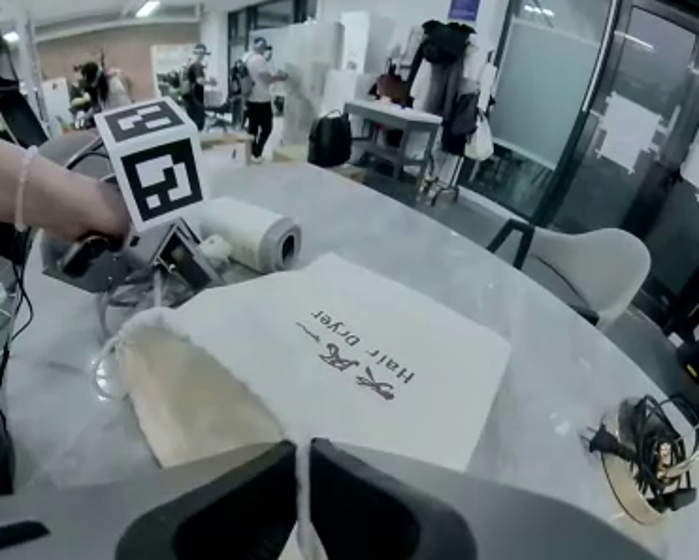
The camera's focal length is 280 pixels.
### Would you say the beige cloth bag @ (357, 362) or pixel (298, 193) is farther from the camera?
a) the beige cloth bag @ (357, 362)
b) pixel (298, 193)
b) pixel (298, 193)

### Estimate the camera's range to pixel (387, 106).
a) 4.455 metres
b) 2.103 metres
b) 2.103 metres

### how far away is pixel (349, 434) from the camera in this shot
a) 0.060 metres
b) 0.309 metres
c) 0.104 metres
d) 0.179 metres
d) 0.179 metres

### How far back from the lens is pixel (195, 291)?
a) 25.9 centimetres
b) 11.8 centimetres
a) 25.9 centimetres

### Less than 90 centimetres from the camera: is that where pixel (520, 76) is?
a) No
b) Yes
a) No

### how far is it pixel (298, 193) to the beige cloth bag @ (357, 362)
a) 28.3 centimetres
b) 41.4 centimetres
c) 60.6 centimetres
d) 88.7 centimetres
b) 41.4 centimetres

